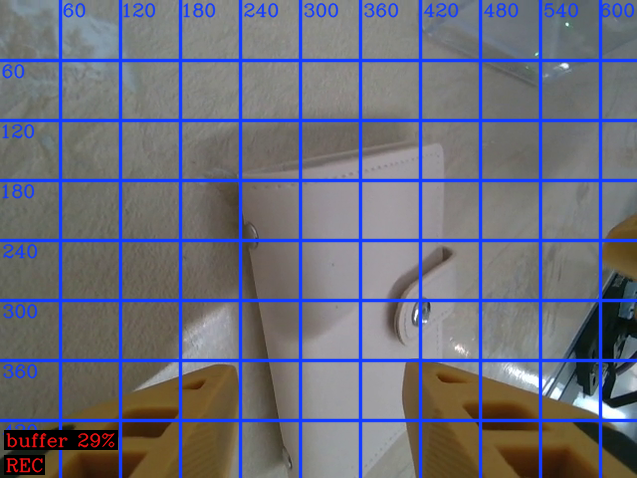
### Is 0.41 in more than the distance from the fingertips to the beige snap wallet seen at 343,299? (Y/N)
N

